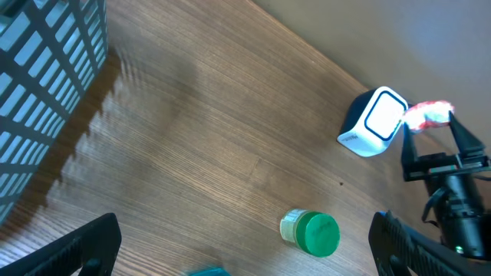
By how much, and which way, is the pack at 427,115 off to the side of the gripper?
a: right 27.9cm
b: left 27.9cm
a
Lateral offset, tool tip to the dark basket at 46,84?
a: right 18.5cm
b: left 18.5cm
b
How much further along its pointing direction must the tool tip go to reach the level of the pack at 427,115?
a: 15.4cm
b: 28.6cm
b
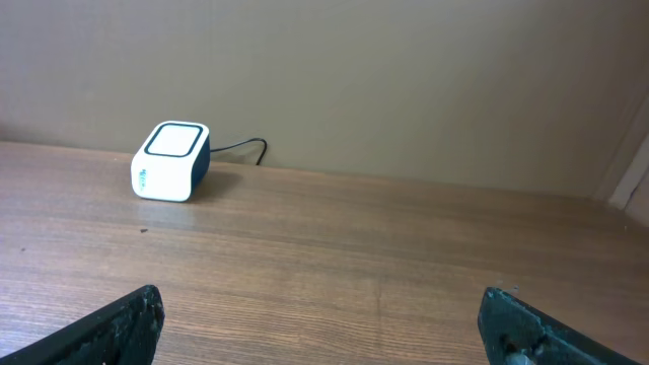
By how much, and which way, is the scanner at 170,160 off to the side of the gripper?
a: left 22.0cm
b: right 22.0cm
a
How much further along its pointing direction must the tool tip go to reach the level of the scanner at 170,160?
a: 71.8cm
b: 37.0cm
b
